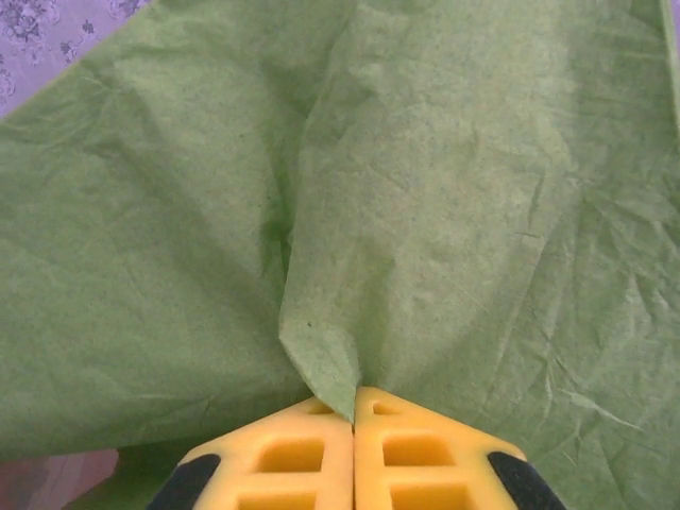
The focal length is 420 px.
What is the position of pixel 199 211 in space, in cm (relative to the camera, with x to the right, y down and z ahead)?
(-3.8, -1.1, 11.0)

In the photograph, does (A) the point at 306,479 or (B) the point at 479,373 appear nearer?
(A) the point at 306,479

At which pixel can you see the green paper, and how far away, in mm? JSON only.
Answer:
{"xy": [446, 191], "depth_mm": 113}

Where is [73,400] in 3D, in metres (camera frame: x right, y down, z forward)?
(-0.067, 0.036, 0.102)

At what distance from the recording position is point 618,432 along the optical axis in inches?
4.40

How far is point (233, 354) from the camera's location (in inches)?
4.17

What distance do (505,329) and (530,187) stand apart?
0.04m

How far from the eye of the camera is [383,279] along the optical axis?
0.11m

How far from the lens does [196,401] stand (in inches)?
4.10

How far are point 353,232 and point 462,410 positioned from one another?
0.183 feet

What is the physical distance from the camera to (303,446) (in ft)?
0.23

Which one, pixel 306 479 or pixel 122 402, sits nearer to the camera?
pixel 306 479

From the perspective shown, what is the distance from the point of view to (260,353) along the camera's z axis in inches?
4.16

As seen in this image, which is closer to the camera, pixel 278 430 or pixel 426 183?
pixel 278 430

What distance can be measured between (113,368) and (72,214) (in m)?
0.04

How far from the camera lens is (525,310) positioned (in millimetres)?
116

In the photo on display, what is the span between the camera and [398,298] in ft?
0.35
